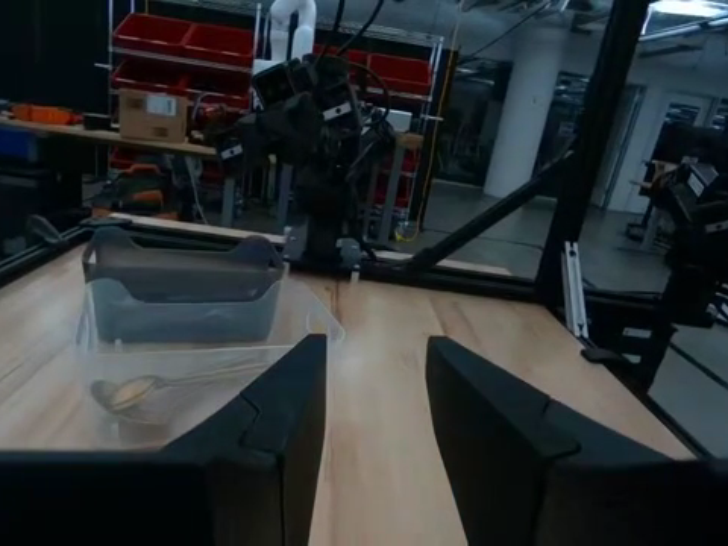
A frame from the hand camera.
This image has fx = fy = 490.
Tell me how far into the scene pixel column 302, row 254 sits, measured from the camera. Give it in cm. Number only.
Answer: 75.7
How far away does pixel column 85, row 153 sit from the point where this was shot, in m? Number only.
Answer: 2.869
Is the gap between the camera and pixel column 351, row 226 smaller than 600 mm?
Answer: no
